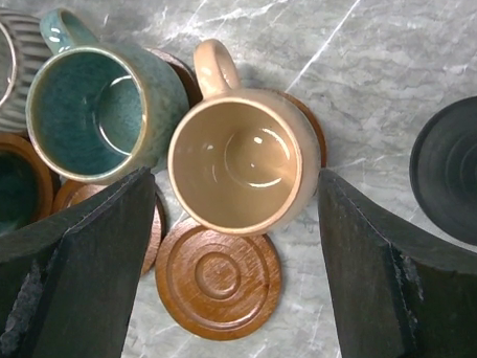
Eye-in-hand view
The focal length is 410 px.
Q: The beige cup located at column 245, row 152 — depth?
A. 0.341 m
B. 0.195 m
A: A
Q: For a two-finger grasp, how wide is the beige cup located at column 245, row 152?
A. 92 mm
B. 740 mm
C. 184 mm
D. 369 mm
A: A
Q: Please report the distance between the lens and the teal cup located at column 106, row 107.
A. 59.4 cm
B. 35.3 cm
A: B
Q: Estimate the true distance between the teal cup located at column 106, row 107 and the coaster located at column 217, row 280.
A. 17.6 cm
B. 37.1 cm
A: A
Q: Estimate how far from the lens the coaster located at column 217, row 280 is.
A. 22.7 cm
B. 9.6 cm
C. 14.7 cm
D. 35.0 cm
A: D
